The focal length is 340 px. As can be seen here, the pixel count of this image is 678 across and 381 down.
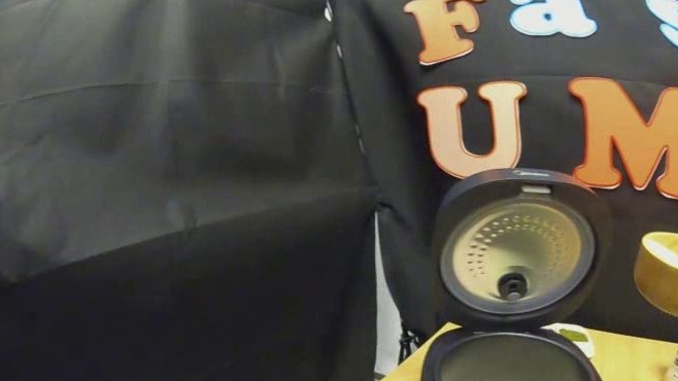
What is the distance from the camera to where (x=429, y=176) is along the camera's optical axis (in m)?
1.067

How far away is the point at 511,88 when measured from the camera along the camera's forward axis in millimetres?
770

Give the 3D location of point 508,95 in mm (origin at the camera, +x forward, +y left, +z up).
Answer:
(780, -441, 318)

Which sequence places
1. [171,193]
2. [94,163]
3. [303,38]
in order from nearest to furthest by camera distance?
[94,163] < [171,193] < [303,38]

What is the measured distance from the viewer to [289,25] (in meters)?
1.034

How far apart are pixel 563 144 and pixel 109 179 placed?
0.994 meters

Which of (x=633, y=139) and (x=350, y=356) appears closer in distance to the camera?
(x=633, y=139)

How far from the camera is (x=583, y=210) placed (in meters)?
0.293

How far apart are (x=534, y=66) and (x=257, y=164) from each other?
0.775m

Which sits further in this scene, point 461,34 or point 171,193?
point 461,34

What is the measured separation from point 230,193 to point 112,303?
37.9 cm

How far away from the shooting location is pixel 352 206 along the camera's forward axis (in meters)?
1.074

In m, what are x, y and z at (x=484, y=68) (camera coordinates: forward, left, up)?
(0.828, -0.397, 0.422)

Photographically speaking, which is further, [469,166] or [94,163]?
[469,166]

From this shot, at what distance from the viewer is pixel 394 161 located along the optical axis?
114.2 cm

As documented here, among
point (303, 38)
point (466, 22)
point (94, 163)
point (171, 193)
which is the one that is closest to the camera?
point (94, 163)

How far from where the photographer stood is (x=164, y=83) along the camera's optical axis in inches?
25.69

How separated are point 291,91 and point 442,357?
899mm

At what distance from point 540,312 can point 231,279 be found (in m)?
0.637

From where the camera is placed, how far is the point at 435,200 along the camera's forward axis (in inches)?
41.34

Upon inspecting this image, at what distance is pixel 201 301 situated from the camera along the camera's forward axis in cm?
64.4

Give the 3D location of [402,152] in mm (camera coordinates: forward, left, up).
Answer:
(1129, -216, 153)

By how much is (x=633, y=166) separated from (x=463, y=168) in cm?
48.7
